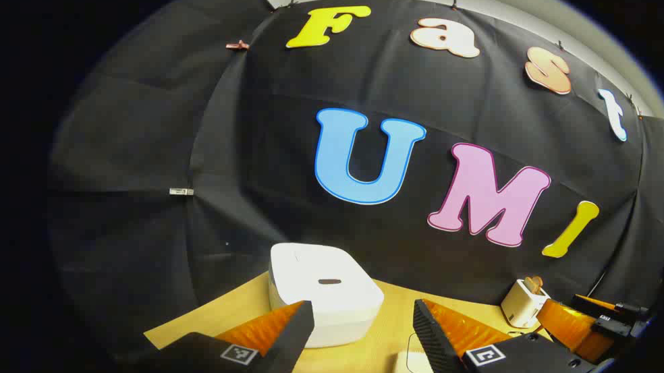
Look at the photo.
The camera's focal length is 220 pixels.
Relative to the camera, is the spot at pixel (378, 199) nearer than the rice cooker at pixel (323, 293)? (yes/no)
No
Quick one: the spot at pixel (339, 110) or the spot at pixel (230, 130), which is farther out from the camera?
spot at pixel (230, 130)
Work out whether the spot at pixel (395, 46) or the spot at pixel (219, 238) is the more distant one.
spot at pixel (219, 238)
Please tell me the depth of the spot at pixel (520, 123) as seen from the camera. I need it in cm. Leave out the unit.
43.3
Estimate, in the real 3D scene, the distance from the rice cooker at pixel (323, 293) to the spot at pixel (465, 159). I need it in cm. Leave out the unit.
53.2
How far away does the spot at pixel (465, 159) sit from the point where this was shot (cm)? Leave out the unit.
51.8
